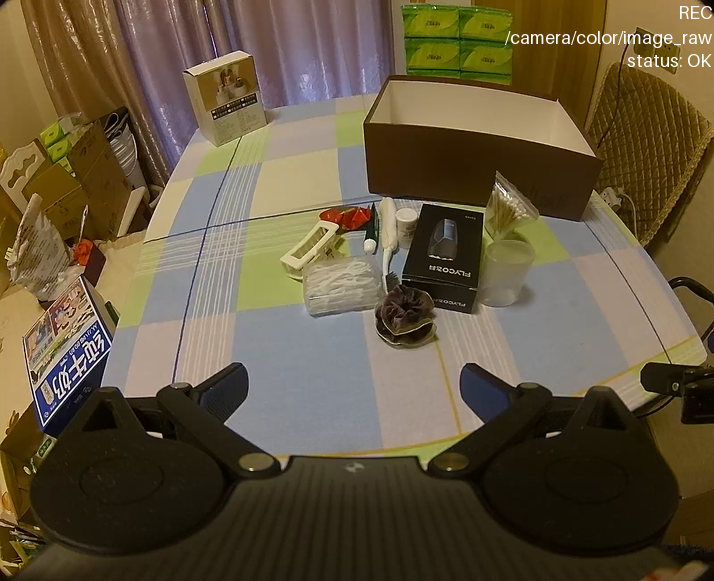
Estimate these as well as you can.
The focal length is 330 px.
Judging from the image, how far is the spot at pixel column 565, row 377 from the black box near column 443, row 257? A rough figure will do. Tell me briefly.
Estimated: 0.19 m.
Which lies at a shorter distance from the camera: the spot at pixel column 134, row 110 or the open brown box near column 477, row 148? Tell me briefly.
The open brown box near column 477, row 148, I think.
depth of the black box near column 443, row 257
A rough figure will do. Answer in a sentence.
It's about 0.35 m away.
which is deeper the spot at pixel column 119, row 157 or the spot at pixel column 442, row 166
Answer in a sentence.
I think the spot at pixel column 119, row 157.
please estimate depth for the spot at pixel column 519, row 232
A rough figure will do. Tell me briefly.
Around 0.43 m.
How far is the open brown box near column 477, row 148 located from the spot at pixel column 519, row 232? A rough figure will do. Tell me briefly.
Roughly 0.13 m.
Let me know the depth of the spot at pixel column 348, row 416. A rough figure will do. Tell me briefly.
0.28 m.
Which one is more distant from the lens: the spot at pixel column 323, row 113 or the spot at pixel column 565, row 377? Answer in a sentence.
The farther one is the spot at pixel column 323, row 113.
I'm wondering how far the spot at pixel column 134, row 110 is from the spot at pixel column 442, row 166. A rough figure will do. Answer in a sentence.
I get 1.60 m.
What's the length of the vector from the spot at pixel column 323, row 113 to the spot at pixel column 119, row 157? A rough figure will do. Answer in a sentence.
They're about 1.07 m apart.
